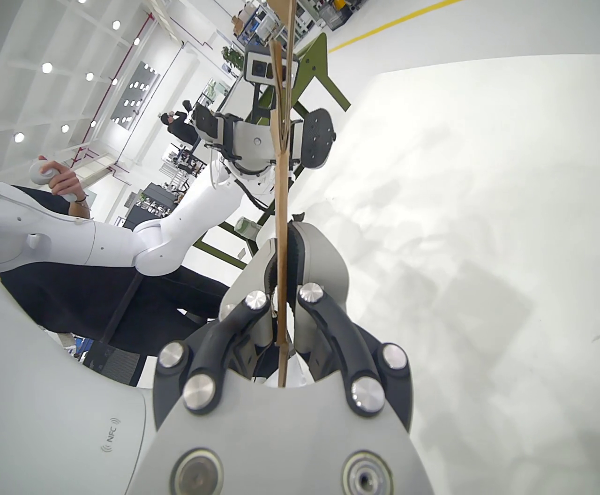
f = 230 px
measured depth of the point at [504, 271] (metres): 0.22
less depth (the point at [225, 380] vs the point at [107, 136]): point at [225, 380]
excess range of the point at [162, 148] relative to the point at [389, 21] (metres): 3.10
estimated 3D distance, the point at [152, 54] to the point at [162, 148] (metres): 2.00
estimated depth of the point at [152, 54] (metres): 4.67
